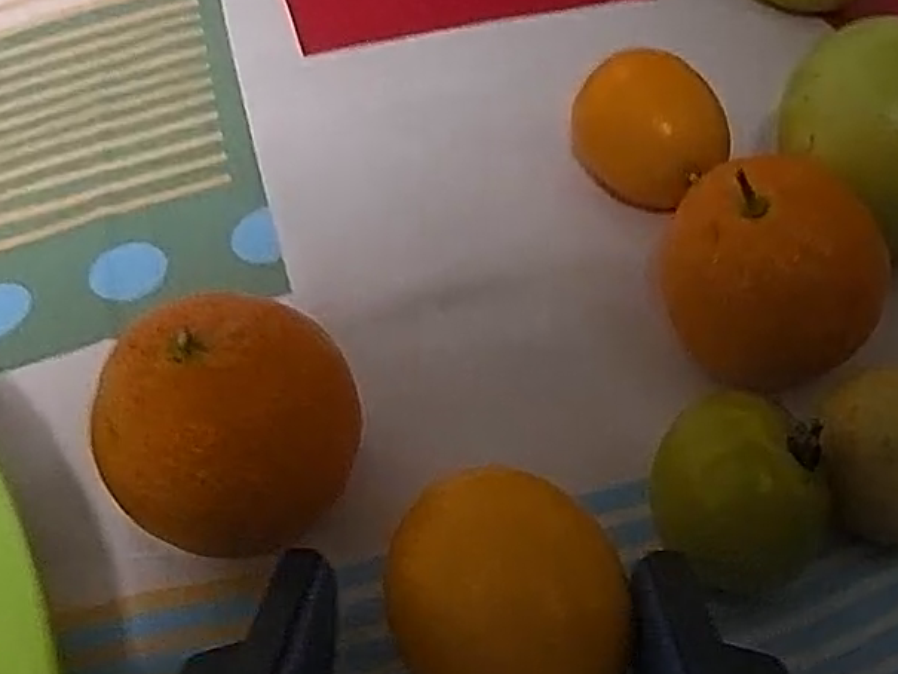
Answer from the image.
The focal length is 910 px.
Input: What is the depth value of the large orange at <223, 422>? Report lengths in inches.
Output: 4.8 inches
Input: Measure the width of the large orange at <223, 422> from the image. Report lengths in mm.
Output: 40 millimeters
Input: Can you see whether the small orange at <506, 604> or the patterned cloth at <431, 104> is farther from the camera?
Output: the patterned cloth
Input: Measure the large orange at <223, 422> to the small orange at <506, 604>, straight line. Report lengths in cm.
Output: 4.6 centimeters
